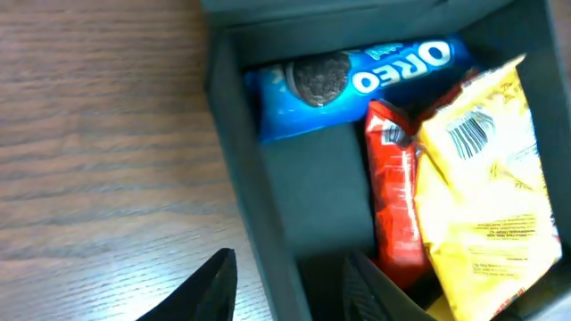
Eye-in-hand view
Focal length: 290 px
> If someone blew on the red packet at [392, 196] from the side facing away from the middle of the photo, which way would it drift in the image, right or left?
left
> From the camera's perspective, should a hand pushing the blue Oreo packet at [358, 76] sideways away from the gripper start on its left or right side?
left
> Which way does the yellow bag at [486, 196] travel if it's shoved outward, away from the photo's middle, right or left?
right
